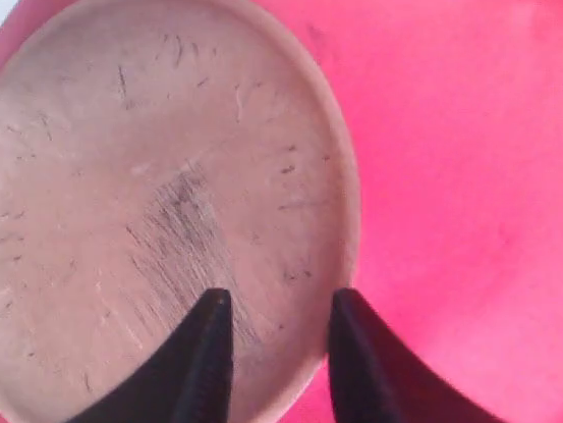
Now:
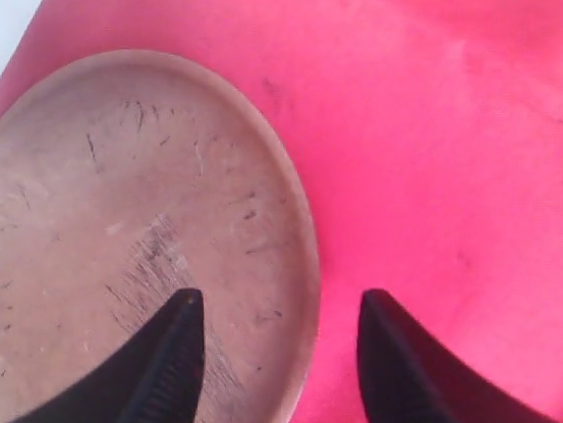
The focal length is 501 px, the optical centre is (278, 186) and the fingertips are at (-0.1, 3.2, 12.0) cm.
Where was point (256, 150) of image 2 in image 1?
[302, 101]
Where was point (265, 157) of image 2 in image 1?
[312, 109]
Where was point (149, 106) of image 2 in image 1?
[189, 42]
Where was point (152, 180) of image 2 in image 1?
[185, 123]
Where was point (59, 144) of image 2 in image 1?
[88, 74]
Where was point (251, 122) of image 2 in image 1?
[302, 71]
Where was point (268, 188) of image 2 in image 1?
[311, 142]
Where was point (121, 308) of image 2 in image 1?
[140, 251]
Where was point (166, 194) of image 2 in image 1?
[199, 138]
